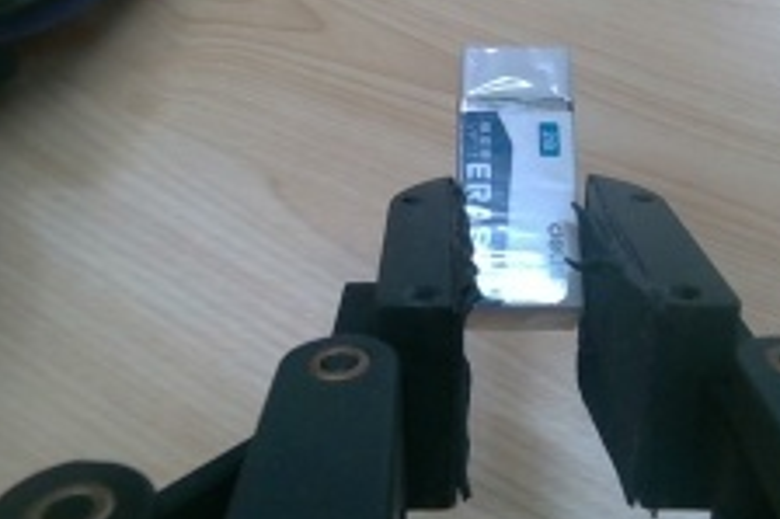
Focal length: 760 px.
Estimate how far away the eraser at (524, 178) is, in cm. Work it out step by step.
Actual size ≈ 1.7 cm
Edge pixels: (461, 181), (576, 177)
Size in the image = √((576 − 461)² + (181 − 177)²) = 115 px
Depth = focal length × actual size ÷ size in the image = 760 × 1.7 ÷ 115 = 11.2 cm
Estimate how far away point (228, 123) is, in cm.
20.0
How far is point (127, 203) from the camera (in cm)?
18.8
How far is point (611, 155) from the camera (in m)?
0.190
